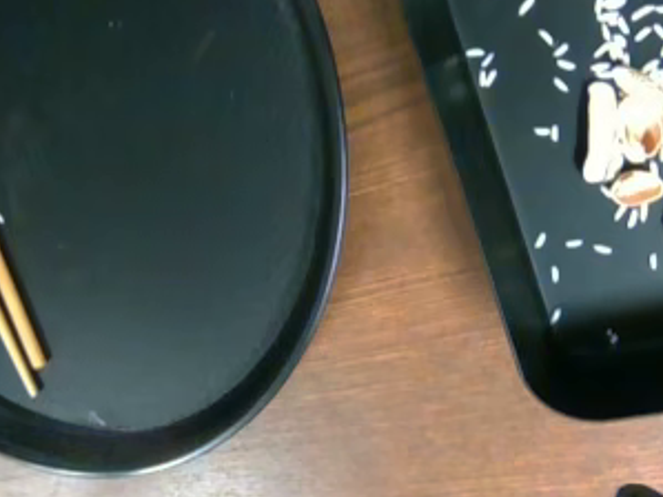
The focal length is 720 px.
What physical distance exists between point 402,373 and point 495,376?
0.135 feet

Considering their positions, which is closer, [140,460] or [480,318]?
[480,318]

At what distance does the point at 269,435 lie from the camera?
370mm

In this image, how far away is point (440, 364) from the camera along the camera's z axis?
0.328 m

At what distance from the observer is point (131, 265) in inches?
14.19

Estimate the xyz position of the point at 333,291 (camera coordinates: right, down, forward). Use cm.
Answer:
(0.0, 2.0, 33.3)

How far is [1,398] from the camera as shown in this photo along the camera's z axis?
419 millimetres

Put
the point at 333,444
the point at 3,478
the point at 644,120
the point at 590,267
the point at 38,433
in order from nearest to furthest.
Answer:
the point at 644,120
the point at 590,267
the point at 333,444
the point at 38,433
the point at 3,478

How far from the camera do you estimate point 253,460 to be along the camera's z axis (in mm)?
378

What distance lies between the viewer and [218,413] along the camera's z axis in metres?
0.365

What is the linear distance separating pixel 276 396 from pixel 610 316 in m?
0.160

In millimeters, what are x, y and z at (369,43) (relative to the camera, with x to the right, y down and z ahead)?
(15, -83, 297)

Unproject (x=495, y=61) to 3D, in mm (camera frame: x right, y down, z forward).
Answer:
(62, -71, 282)

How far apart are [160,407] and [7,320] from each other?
10.4 cm

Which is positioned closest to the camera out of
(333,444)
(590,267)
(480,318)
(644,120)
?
(644,120)

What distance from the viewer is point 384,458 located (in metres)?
0.352

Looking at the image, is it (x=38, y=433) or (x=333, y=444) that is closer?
(x=333, y=444)

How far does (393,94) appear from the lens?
30.0cm

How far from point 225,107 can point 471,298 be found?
136 millimetres

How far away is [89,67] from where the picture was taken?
0.334m

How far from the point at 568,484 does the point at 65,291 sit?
10.49 inches

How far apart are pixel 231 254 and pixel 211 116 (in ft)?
0.214
